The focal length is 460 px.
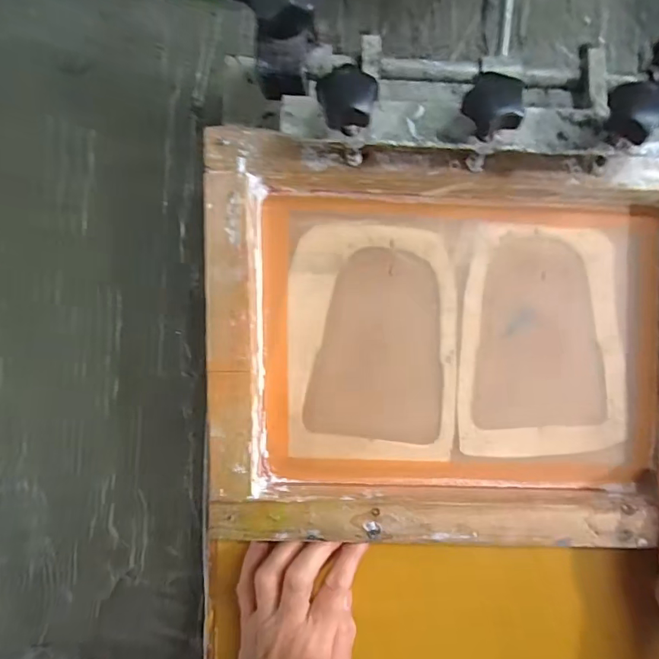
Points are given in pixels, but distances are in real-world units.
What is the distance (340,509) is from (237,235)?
194mm

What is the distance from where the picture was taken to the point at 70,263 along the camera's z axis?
15.71 inches

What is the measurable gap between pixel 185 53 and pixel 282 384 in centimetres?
28.8

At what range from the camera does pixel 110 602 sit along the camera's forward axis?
38.7cm

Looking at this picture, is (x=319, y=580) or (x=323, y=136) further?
(x=319, y=580)

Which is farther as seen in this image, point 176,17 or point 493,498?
point 176,17

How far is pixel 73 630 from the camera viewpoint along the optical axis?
38.5 centimetres

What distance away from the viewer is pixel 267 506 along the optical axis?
1.014 ft

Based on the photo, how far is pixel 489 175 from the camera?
29.8cm

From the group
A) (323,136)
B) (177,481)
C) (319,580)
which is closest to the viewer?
(323,136)

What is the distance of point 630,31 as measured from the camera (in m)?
0.381

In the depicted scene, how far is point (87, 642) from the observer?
385 mm

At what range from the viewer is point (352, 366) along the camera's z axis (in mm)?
336

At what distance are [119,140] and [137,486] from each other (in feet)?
0.935

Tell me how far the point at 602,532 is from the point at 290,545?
215mm

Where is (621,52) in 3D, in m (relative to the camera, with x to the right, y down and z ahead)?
(0.249, -0.235, 0.380)

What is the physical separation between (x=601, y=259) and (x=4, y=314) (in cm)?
46.7

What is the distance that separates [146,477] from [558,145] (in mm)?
389

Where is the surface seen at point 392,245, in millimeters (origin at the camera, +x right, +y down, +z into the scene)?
(47, -60, 332)

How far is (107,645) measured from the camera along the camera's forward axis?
1.258ft

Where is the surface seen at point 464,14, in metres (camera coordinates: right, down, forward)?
(0.116, -0.267, 0.394)

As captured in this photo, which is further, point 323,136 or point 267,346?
point 267,346

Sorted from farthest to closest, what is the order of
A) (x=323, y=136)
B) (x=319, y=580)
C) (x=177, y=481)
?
(x=177, y=481) → (x=319, y=580) → (x=323, y=136)
